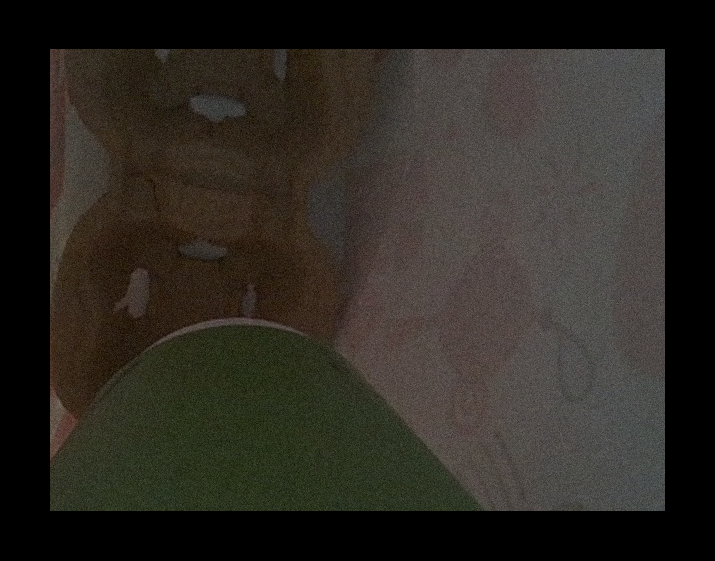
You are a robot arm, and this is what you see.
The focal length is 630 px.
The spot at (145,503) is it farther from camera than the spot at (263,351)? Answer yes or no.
no

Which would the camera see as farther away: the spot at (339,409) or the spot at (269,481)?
the spot at (339,409)

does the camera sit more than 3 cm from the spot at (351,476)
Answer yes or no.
yes

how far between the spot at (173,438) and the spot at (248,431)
0.9 cm

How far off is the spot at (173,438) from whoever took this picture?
7.3 cm

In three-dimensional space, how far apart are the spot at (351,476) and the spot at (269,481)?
0.9 cm

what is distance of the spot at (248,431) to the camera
7.3 cm

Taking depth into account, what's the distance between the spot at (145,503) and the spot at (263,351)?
4.3 cm

